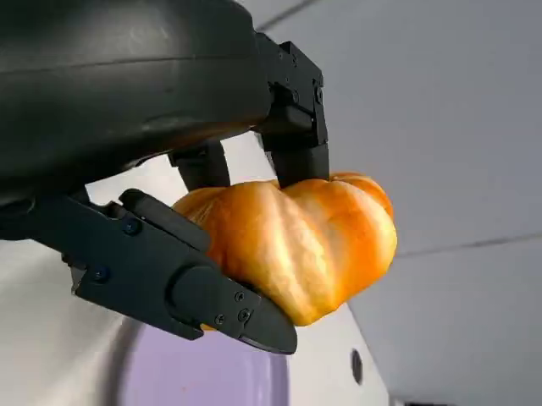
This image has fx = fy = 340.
<question>Is it more than 900 mm from the camera to pixel 446,323? (Y/N)</question>
<answer>N.</answer>
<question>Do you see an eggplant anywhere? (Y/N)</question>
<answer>N.</answer>
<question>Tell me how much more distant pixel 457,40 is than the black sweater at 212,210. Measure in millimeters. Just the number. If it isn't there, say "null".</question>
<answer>null</answer>
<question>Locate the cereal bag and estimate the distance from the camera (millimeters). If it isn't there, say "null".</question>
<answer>null</answer>
